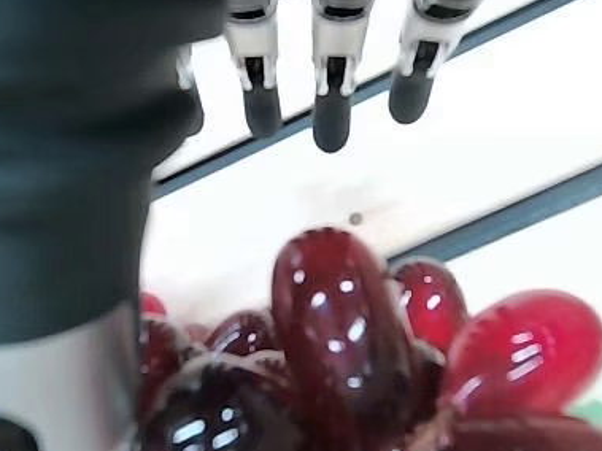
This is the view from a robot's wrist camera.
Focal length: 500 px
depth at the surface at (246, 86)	0.162 m
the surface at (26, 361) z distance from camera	0.059 m
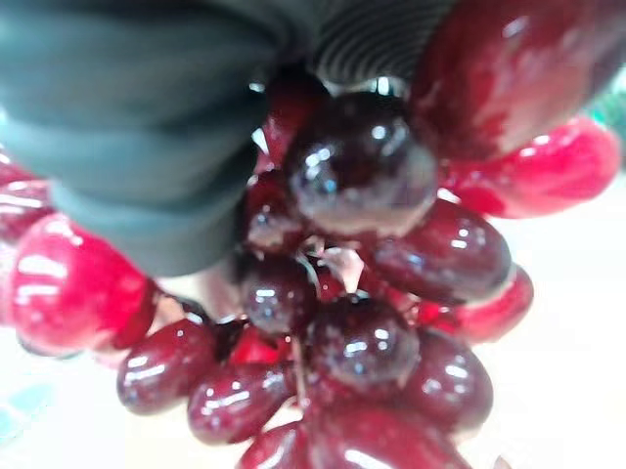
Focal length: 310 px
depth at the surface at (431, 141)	0.058 m
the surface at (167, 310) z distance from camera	0.090 m
